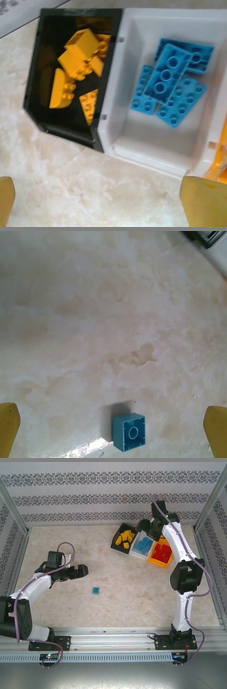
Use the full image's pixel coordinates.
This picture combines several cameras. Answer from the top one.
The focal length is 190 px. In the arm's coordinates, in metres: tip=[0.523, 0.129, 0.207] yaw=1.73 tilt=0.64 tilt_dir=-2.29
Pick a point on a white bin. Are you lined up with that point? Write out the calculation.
White bin: pixel (144, 132)
Where the gripper would land if lowered vertically: (153, 143)
Offset right in the picture ~ -0.013 m
Offset up in the picture ~ 0.015 m
Picture right, in the arm's axes = (cos(yaw), sin(yaw)) = (cos(1.73), sin(1.73)) = (-0.159, 0.987)
Picture up, in the arm's axes = (-sin(yaw), cos(yaw)) = (-0.987, -0.159)
Move = offset right * picture right + offset up * picture up = -0.013 * (-0.159, 0.987) + 0.015 * (-0.987, -0.159) = (-0.013, -0.015) m
New position = tip + move = (0.523, 0.129) + (-0.013, -0.015) = (0.510, 0.114) m
Length of the move = sqrt((-0.013)**2 + (-0.015)**2) = 0.01985 m
Lined up (within 0.02 m)? 0.01985 < 0.02, so yes
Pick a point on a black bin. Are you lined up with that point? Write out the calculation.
Black bin: pixel (46, 51)
Where the gripper would land if lowered vertically: (153, 143)
Offset right in the picture ~ -0.139 m
Offset up in the picture ~ 0.134 m
Picture right, in the arm's axes = (cos(yaw), sin(yaw)) = (cos(1.73), sin(1.73)) = (-0.159, 0.987)
Picture up, in the arm's axes = (-sin(yaw), cos(yaw)) = (-0.987, -0.159)
Move = offset right * picture right + offset up * picture up = -0.139 * (-0.159, 0.987) + 0.134 * (-0.987, -0.159) = (-0.110, -0.158) m
New position = tip + move = (0.523, 0.129) + (-0.110, -0.158) = (0.413, -0.029) m
Length of the move = sqrt((-0.110)**2 + (-0.158)**2) = 0.193 m
Lined up (within 0.02 m)? 0.193 >= 0.02, so no
